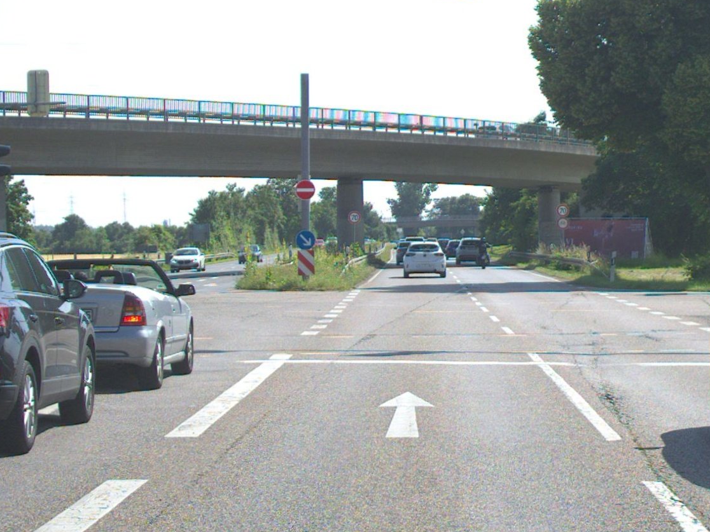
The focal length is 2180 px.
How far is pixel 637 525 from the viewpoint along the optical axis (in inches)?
452

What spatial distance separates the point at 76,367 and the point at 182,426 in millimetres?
1370

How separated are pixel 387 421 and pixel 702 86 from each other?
55.3 m

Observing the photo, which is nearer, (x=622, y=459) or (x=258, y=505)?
(x=258, y=505)

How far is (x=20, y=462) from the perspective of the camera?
15058mm

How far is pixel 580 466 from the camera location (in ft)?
47.4

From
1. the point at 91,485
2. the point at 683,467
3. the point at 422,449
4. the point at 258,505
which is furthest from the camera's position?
the point at 422,449

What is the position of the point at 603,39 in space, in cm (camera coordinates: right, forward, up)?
(851, 7447, 774)

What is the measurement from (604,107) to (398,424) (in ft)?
189

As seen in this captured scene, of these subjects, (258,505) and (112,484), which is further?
(112,484)

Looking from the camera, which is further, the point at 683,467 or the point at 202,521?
the point at 683,467

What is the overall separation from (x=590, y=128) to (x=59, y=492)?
67586mm

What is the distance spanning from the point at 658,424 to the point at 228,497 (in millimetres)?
6062

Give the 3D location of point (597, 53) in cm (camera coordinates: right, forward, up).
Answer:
(831, 7450, 726)

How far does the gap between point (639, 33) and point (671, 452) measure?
2355 inches

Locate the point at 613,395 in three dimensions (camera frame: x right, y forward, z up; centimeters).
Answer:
(253, 2126, -126)

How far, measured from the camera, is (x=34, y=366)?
49.1 ft

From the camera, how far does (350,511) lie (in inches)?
476

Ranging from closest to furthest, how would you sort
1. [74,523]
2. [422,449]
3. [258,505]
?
[74,523] → [258,505] → [422,449]

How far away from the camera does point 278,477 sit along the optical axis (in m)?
13.9

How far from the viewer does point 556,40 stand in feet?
249

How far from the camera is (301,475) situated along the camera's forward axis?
1398 centimetres

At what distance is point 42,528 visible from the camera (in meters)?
11.4
